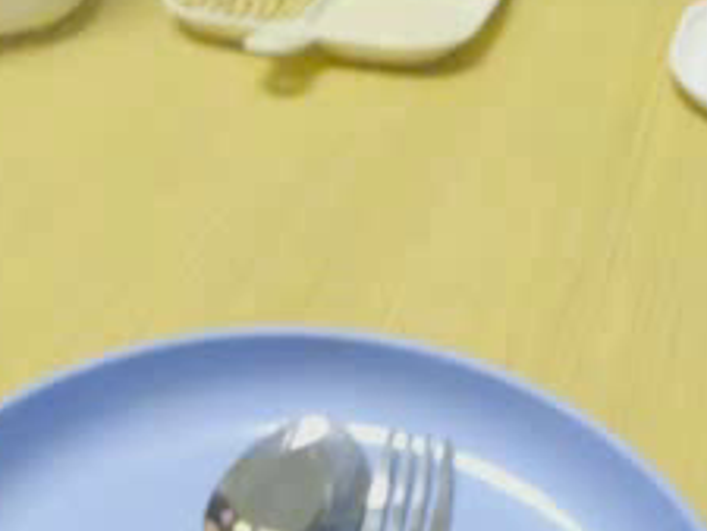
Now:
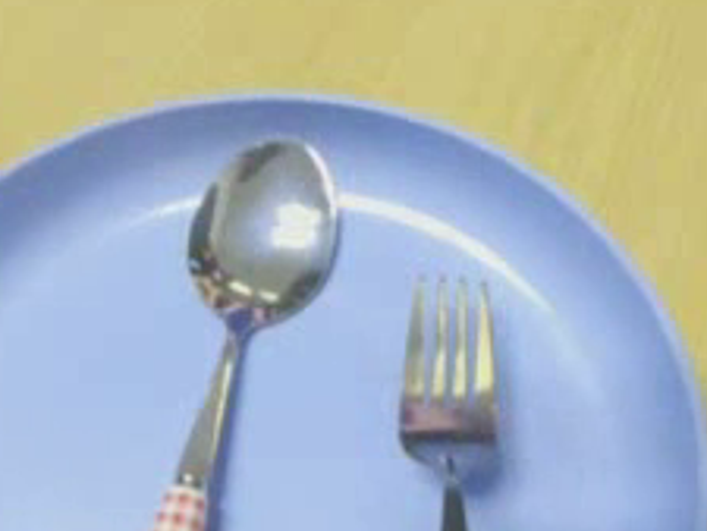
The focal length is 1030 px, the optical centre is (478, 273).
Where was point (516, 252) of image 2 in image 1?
[537, 479]
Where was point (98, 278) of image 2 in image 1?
[96, 509]
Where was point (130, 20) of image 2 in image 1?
[121, 251]
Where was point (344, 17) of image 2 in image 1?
[337, 252]
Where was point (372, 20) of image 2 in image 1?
[365, 256]
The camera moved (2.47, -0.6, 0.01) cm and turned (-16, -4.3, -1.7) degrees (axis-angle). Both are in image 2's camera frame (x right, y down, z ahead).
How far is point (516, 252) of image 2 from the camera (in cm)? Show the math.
Match in image 1: (537, 479)
Lens distortion: too large to triangulate
Depth ≈ 27.1 cm
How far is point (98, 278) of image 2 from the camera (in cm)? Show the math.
Match in image 1: (96, 509)
Lens distortion: too large to triangulate
Depth ≈ 26.6 cm
